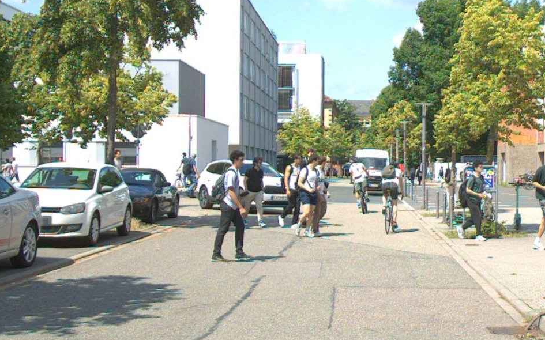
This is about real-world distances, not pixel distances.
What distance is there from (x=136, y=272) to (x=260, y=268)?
1.93m

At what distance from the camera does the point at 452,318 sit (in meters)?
10.0

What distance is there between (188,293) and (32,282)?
232 centimetres

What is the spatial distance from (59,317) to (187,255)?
6.80 m

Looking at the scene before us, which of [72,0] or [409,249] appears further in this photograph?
[72,0]

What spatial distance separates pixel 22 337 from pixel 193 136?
2078 inches

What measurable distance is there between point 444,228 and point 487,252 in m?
6.60

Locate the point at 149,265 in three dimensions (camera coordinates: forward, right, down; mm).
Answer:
(15104, -1920, 1439)

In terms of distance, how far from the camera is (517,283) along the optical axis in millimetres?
12694

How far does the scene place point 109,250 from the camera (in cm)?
1727

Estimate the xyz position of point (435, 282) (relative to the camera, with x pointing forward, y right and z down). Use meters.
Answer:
(13.27, 2.34, 1.55)

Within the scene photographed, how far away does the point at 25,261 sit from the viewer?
13781 mm

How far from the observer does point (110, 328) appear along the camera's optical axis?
9387 millimetres

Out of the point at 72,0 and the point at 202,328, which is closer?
the point at 202,328

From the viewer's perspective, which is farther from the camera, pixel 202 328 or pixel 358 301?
pixel 358 301

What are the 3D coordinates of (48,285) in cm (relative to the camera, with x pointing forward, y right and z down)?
(1254, -288, 143)

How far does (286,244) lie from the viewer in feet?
62.6

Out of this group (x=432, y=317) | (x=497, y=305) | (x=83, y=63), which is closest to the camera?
(x=432, y=317)

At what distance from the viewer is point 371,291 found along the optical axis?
12.3m

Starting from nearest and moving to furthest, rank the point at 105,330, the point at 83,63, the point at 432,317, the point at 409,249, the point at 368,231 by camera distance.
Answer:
the point at 105,330 < the point at 432,317 < the point at 409,249 < the point at 83,63 < the point at 368,231

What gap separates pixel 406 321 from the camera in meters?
9.96

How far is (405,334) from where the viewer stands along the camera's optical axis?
29.7ft

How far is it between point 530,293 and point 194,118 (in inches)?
1996
